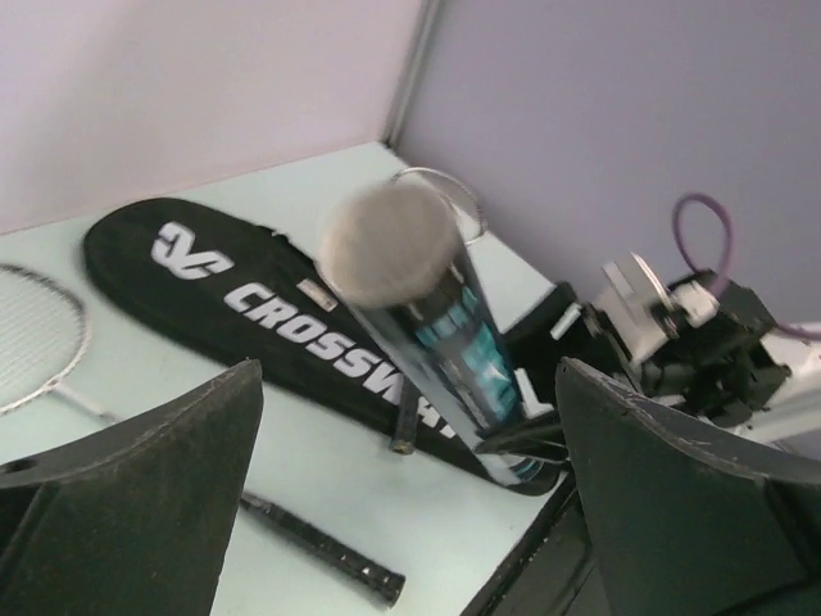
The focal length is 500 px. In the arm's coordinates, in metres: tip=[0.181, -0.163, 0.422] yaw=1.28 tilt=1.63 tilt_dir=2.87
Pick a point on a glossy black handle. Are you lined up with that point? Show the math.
Glossy black handle: at (377, 578)
Going straight down, the gripper lands: below the picture
Error right in the picture ~ 0.086 m
Error up in the picture ~ 0.053 m
Picture right, in the arm's axes = (cos(yaw), sin(yaw)) = (cos(1.28), sin(1.28)) = (0.287, 0.958)
Picture up, in the arm's axes = (-sin(yaw), cos(yaw)) = (-0.958, 0.287)
Move = error right * picture right + error up * picture up = 0.086 * (0.287, 0.958) + 0.053 * (-0.958, 0.287) = (-0.026, 0.098) m
Target = tip + move = (0.181, -0.163) + (-0.026, 0.098) = (0.155, -0.065) m
Distance to move = sqrt((-0.026)**2 + 0.098**2) = 0.101 m
Lined up (within 0.02 m)? 0.101 >= 0.02, so no
